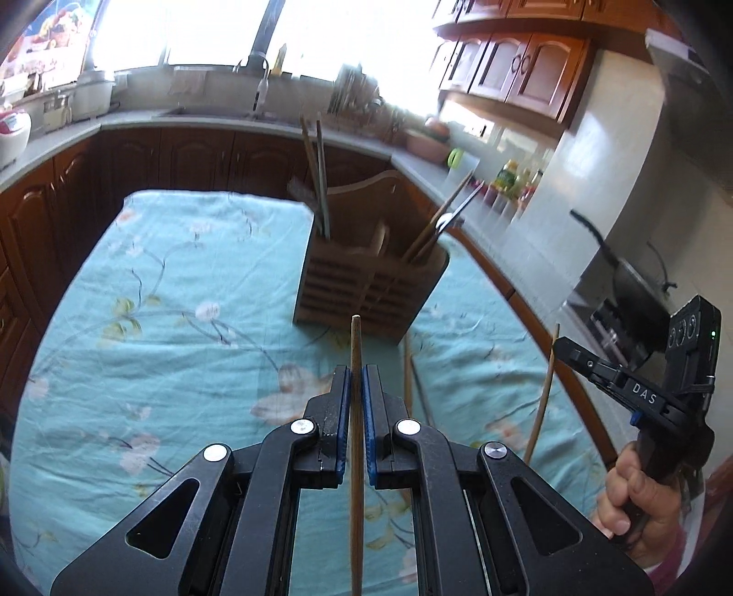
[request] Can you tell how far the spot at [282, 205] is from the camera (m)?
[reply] 0.543 meters
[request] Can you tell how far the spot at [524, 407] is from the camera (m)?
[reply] 0.333 meters
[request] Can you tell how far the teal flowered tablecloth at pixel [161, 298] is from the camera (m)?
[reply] 0.283 meters
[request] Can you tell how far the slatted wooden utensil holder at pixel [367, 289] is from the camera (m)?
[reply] 0.302 meters
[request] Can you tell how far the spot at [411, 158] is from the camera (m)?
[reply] 1.301 meters
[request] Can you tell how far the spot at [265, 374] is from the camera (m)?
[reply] 0.267 meters
